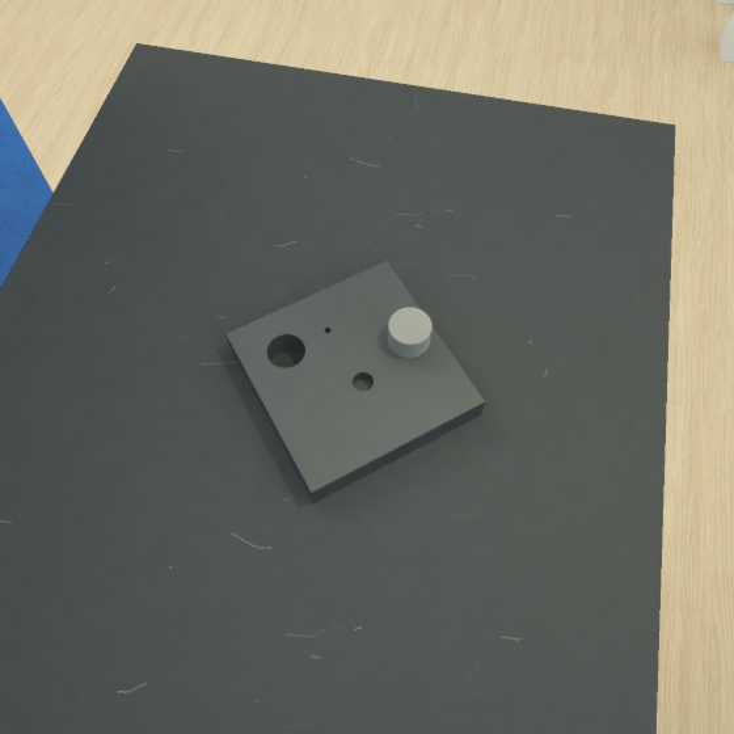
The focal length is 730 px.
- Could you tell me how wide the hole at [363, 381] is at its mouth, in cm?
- Approximately 1.5 cm
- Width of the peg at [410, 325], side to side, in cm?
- Approximately 3.1 cm
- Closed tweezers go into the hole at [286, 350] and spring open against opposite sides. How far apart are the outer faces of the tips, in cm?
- Approximately 2.9 cm
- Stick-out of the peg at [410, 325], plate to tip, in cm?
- Approximately 1.9 cm
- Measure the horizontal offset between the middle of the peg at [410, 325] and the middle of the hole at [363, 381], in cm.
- Approximately 4.9 cm
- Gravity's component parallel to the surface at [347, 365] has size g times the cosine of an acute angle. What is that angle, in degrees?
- Approximately 90°
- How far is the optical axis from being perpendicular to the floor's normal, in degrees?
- Approximately 62°
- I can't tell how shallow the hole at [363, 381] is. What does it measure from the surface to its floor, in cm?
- Approximately 1.0 cm
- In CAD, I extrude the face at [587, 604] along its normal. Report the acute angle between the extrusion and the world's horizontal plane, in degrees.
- Approximately 90°
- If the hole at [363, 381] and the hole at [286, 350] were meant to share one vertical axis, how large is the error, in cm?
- Approximately 6.2 cm
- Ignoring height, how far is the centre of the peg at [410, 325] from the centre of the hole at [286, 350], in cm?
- Approximately 9.1 cm
